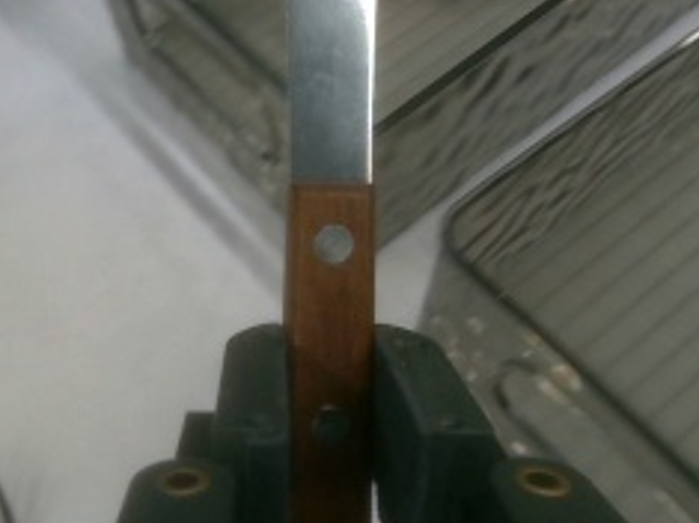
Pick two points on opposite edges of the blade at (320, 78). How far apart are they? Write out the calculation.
True size ≈ 1.1 cm
Edge pixels: (290, 78), (373, 78)
Apparent size = 373 - 290 = 83 px
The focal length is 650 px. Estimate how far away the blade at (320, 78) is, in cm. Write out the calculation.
Distance from the camera = focal length * true size / apparent size = 650 * 1.1 / 83 = 8.6 cm
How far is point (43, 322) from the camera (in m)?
0.24
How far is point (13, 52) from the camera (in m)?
0.29
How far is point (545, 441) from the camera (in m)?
0.18
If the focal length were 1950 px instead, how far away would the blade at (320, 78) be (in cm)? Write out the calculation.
Distance from the camera = focal length * true size / apparent size = 1950 * 1.1 / 83 = 25.8 cm
